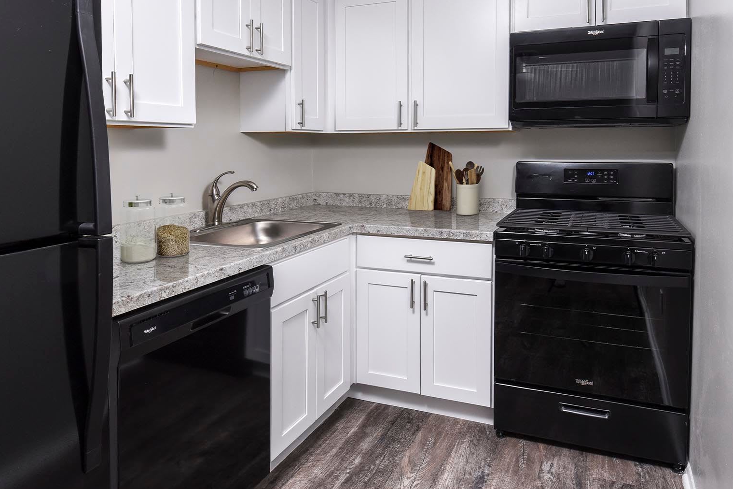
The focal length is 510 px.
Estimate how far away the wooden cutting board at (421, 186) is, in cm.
296.1
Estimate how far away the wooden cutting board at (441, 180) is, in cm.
296.5
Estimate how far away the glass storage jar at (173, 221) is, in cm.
182.6
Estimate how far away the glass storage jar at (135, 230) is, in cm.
169.6
